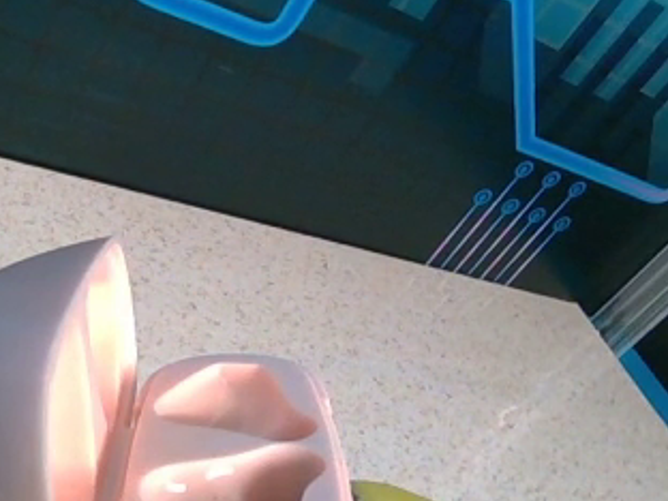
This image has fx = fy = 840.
Q: Find the depth of point [26, 204].
A) 11 centimetres
B) 25 centimetres
C) 54 centimetres
A: C)
Q: I need the depth offset of point [617, 384] relative to point [429, 185], please.
A) 11 centimetres
B) 3 centimetres
C) 6 centimetres
A: A)
Q: By what amount is point [664, 482] deeper than point [180, 341]?
A) 23 centimetres
B) 110 centimetres
C) 11 centimetres
D) 50 centimetres
A: A)
Q: Is the gap between the camera and point [46, 84] smaller than 80 centimetres?
A) Yes
B) No
A: A)
Q: Find the depth of point [73, 317].
A) 12 centimetres
B) 33 centimetres
C) 20 centimetres
D) 7 centimetres
A: D)
Q: How much distance lies between point [429, 185] and point [617, 384], point to point?
A) 46 centimetres
B) 29 centimetres
A: B)
